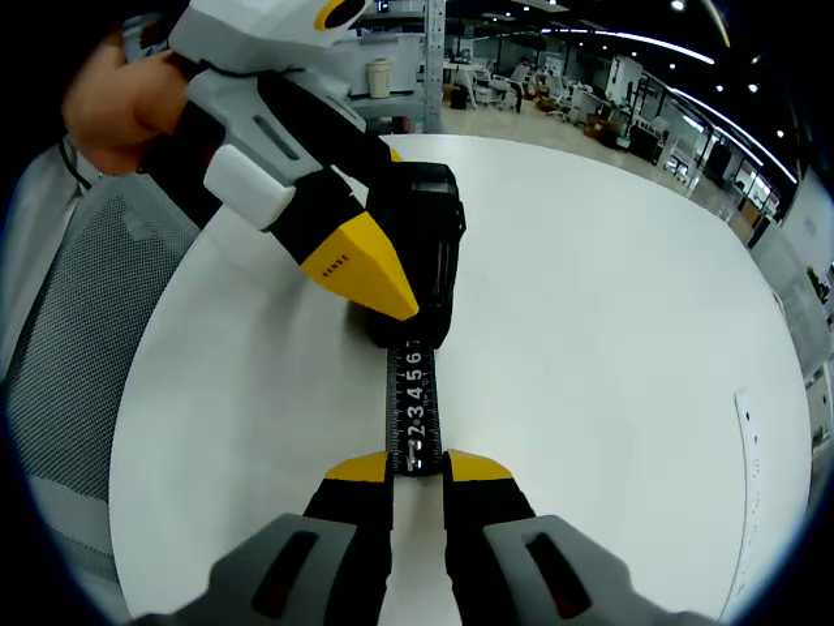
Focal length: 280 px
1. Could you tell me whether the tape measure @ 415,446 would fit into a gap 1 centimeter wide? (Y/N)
N
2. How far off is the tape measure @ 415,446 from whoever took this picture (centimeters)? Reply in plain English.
From the lens, the tape measure @ 415,446 is about 11.3 centimeters away.
